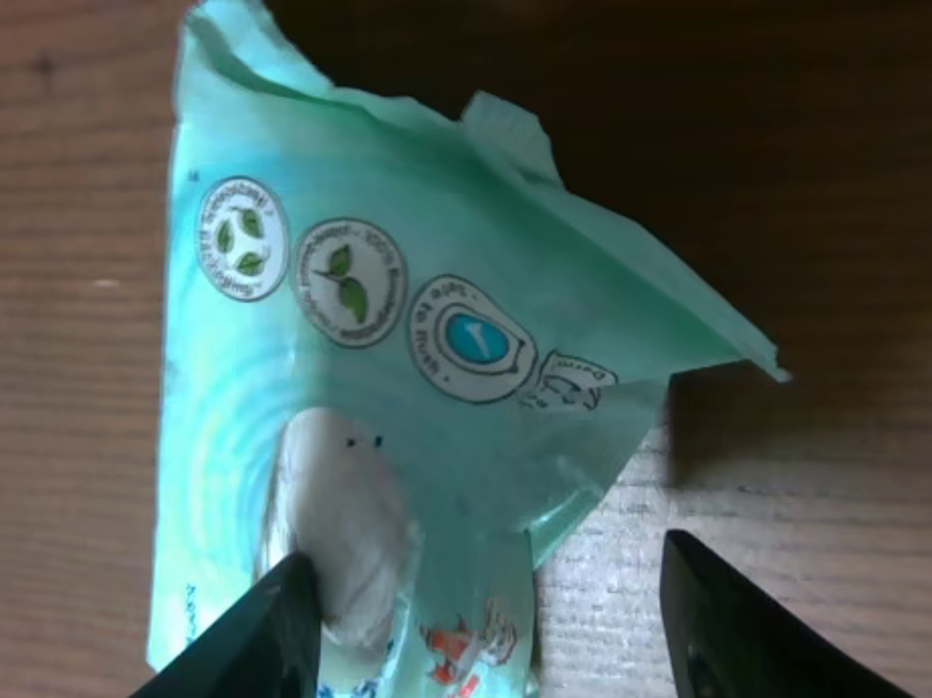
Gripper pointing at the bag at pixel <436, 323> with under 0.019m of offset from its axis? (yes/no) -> no
